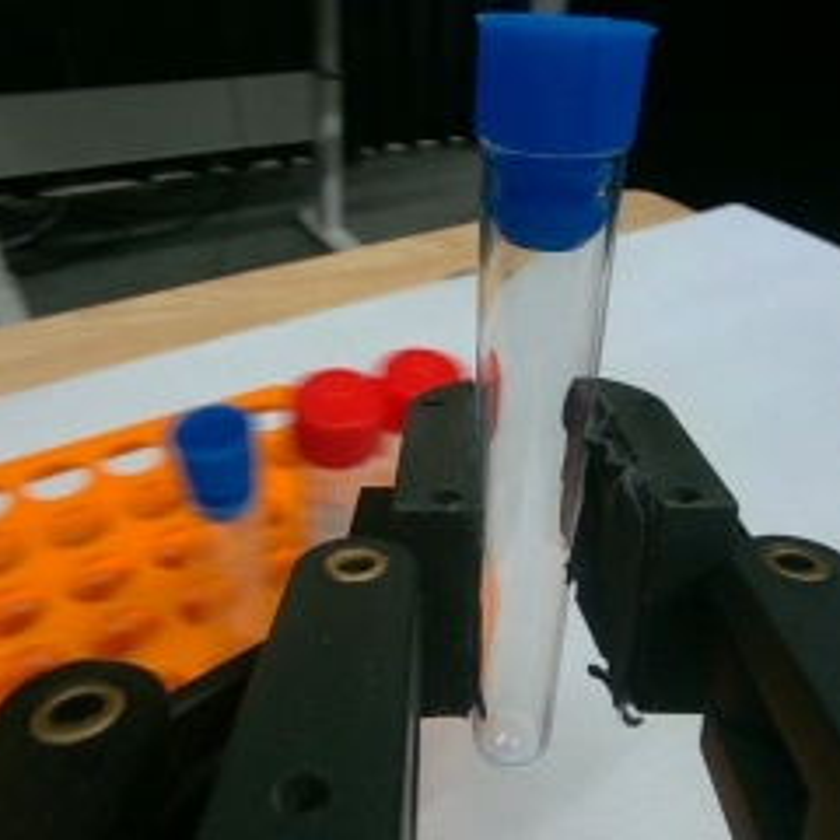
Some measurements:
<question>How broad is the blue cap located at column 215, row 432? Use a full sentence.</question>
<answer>The true width of the blue cap located at column 215, row 432 is 0.5 inches.</answer>
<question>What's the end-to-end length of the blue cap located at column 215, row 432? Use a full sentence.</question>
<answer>The true length of the blue cap located at column 215, row 432, not its pixel size, is 0.9 inches.</answer>
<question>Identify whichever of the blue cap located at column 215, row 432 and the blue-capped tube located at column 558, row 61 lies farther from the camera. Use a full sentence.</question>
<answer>Between the blue-capped tube located at column 558, row 61 and the blue cap located at column 215, row 432, the one that lies farther from the camera is the blue cap.</answer>
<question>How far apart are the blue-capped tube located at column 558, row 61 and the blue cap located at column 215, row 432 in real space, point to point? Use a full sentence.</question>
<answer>The blue-capped tube located at column 558, row 61 and the blue cap located at column 215, row 432 sit about 4.2 inches from each other.</answer>
